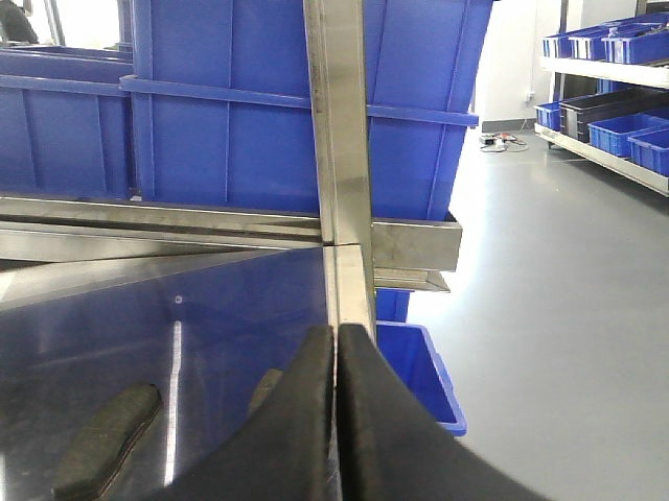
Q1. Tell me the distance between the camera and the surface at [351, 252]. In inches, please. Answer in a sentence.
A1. The surface at [351, 252] has a depth from the camera of 25.2 inches.

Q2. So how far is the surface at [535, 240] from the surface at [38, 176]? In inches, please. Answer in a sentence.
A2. Measured point to point, the surface at [535, 240] and the surface at [38, 176] are 103.8 inches apart.

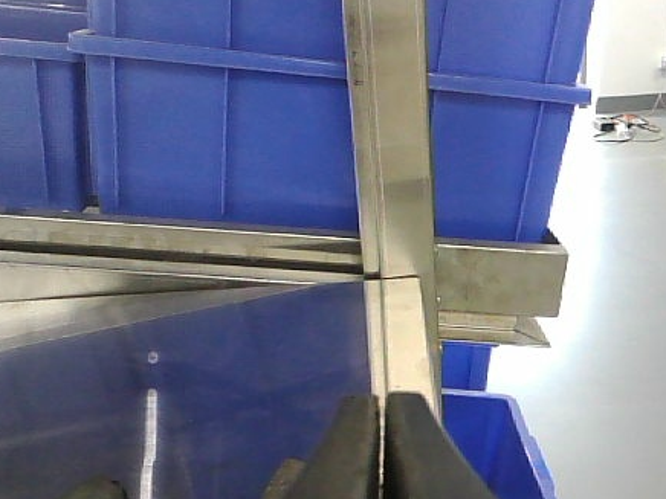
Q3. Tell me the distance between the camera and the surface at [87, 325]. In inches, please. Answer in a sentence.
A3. The surface at [87, 325] has a depth from the camera of 24.3 inches.

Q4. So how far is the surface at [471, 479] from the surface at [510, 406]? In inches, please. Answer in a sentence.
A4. Measured point to point, the surface at [471, 479] and the surface at [510, 406] are 47.2 inches apart.

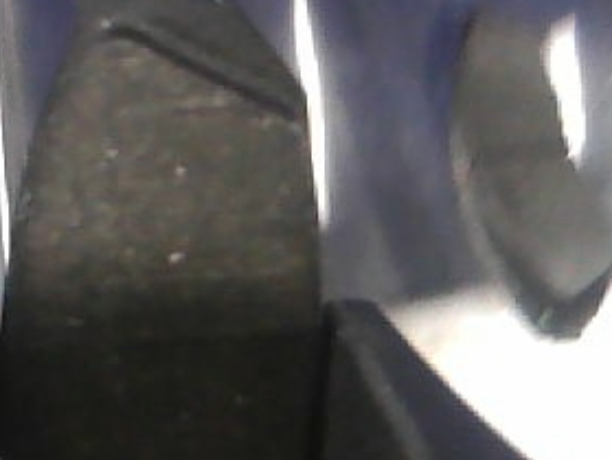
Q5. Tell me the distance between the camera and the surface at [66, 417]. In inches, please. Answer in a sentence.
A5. The surface at [66, 417] has a depth from the camera of 4.3 inches.

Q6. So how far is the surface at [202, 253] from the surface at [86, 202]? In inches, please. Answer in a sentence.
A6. Measured point to point, the surface at [202, 253] and the surface at [86, 202] are 0.5 inches apart.

